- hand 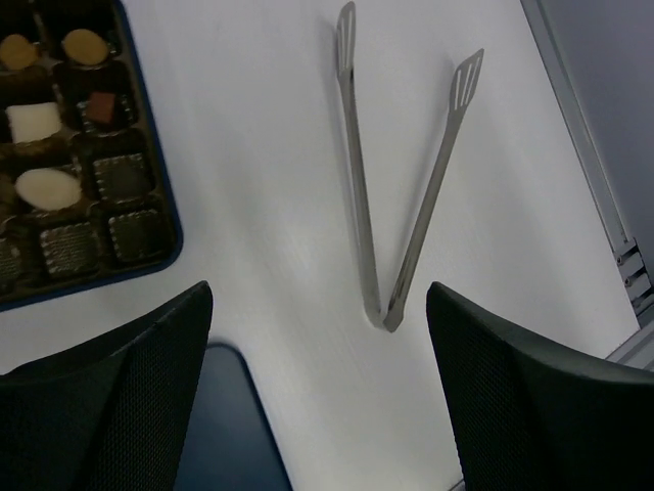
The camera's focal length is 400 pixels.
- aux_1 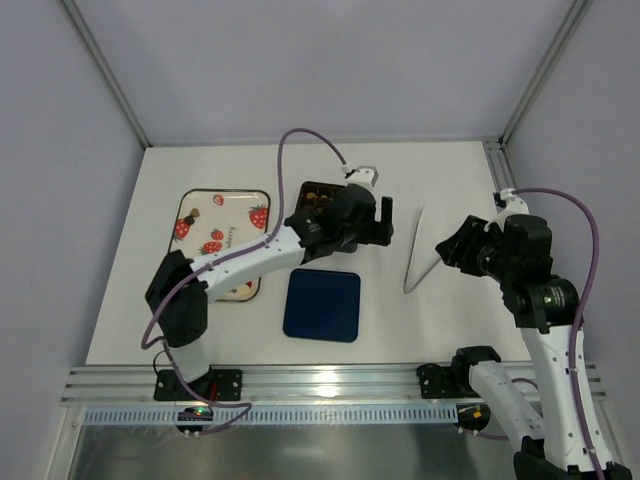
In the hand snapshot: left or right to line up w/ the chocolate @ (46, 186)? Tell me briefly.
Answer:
The side of the gripper that the chocolate @ (46, 186) is on is the left.
